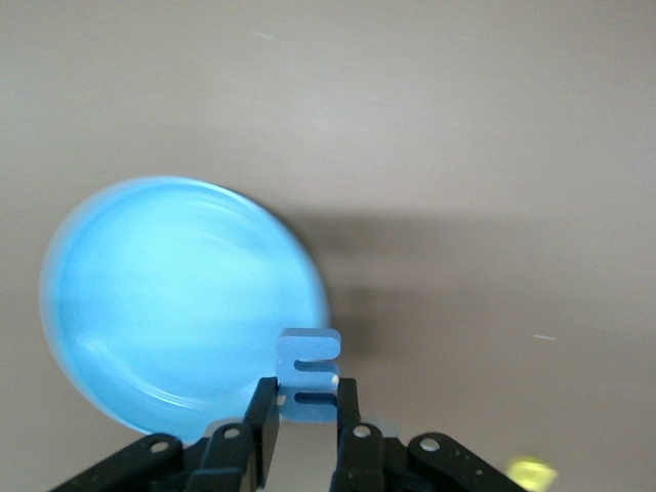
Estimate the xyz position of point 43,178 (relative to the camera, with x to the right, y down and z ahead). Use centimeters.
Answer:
(-21.2, -5.3, 29.1)

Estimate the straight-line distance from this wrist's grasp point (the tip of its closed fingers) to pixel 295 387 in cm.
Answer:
2.0

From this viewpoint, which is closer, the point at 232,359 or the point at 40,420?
the point at 232,359

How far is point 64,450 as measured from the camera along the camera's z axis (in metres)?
0.337

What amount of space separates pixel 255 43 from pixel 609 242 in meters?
0.285

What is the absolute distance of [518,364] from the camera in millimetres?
305

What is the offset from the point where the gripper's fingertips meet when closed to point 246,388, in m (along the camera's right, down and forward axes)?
(-0.055, 0.045, 0.143)

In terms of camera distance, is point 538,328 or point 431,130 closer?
point 431,130

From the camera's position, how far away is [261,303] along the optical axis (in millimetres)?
295

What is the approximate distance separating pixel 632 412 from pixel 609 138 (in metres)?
0.213

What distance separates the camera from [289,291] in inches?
11.38

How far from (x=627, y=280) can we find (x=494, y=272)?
9.8cm

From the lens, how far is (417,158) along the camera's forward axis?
0.910 feet

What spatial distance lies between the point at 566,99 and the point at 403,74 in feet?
0.366

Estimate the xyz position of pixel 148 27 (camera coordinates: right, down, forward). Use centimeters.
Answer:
(-12.4, -15.2, 26.7)

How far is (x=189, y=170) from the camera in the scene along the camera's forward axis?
11.23 inches

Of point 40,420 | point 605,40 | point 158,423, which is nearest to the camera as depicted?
point 605,40

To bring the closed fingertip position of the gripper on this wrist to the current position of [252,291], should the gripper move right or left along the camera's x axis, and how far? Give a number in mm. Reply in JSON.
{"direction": "left", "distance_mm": 48}

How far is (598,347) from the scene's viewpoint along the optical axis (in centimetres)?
30.0

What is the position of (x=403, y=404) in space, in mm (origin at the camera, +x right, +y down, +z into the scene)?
(57, 123, 315)

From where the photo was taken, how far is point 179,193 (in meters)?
0.271

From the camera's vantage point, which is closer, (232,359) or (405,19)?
(405,19)

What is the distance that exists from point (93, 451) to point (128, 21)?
0.341 meters

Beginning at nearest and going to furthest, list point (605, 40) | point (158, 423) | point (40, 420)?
1. point (605, 40)
2. point (158, 423)
3. point (40, 420)

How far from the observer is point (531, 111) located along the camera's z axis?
26.8cm

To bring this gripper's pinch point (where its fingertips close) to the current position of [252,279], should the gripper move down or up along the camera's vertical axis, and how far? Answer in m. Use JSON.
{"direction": "up", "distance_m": 0.041}

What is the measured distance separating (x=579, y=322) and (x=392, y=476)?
0.255 m
